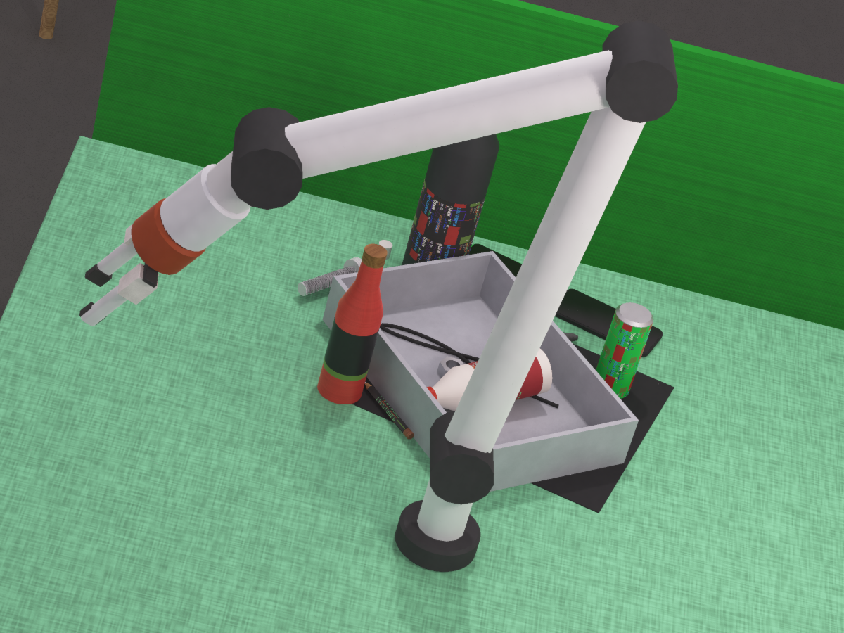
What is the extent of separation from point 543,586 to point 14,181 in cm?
195.8

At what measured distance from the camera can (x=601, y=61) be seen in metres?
2.913

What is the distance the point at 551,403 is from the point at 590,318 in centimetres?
22.6

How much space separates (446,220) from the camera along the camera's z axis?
3.704 m

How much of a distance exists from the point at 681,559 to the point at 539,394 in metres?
0.338

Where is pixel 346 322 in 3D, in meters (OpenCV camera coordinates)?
(-0.098, 0.008, 3.455)

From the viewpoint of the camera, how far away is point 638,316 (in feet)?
11.829

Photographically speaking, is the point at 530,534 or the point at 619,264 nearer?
the point at 530,534

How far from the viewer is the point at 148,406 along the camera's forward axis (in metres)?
3.438

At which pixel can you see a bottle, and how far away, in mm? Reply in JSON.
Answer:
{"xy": [451, 200], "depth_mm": 3685}

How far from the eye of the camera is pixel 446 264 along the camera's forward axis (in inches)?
146.26

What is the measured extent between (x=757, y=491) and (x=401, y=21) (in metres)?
0.924

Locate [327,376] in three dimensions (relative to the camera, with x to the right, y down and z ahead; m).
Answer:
(-0.124, 0.079, 3.513)

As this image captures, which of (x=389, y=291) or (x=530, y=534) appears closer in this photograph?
(x=530, y=534)

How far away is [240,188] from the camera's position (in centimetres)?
291.8

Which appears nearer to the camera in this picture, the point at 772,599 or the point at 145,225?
the point at 145,225

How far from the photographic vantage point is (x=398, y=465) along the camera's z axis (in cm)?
345.4

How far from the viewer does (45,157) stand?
5.045m
